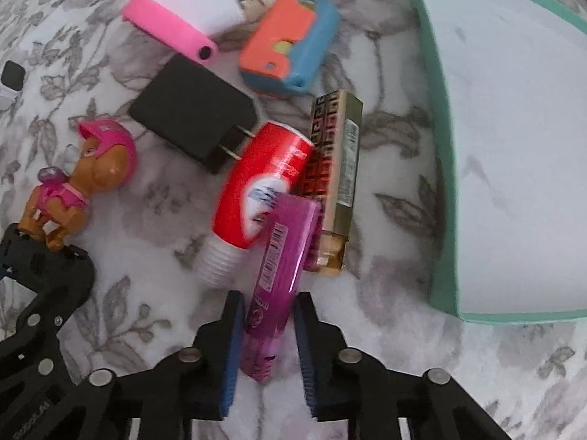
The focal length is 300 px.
(1) Teleop here, how wide is the red tube located at (269, 168) so I can set the jaws?
(A) 0.8 inches
(B) 1.5 inches
Solution: A
(2) What's the span of the red tube located at (269, 168) along its longest direction?
(A) 1.7 inches
(B) 2.9 inches
Solution: B
(3) What is the depth value of the red tube located at (269, 168)?
(A) 4.5 inches
(B) 7.0 inches
Solution: A
